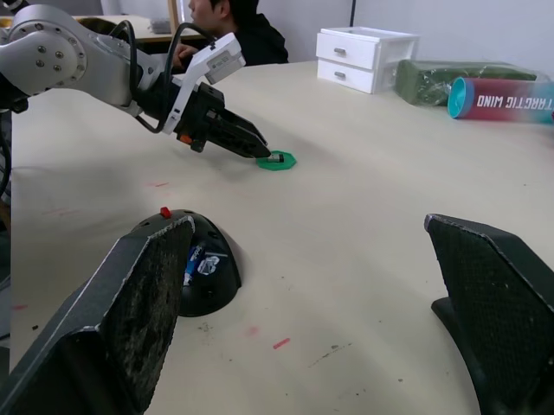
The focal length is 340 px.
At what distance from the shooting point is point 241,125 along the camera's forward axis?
0.372 m

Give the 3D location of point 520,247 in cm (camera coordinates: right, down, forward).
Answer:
(5.1, 0.9, 7.0)

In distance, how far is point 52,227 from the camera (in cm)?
29.6

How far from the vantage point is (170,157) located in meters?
0.421

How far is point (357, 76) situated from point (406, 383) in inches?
27.06

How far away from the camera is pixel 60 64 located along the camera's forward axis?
0.281 metres

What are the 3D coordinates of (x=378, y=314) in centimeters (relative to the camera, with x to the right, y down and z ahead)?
(6.9, 7.5, 22.8)

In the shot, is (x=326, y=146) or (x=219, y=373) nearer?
(x=219, y=373)

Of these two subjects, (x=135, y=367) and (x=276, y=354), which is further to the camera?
(x=276, y=354)

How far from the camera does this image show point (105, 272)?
2.49 inches

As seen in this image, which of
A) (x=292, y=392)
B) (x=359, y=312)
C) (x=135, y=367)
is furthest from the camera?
(x=359, y=312)

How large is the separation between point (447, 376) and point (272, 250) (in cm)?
14.8

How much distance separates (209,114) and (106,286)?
1.008 feet

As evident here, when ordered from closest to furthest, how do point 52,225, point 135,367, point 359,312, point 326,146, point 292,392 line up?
point 135,367 < point 292,392 < point 359,312 < point 52,225 < point 326,146

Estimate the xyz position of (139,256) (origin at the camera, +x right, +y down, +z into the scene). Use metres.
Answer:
(-0.027, 0.010, 0.067)

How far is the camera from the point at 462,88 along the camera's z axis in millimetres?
584

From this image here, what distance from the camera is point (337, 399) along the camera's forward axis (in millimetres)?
179

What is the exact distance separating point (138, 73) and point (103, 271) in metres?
0.304

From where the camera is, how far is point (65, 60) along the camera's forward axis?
0.280 meters

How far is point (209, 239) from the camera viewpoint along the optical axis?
237 millimetres

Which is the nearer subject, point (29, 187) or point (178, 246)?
point (178, 246)

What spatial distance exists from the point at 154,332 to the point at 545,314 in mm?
74

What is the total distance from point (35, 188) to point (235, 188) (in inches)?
8.25
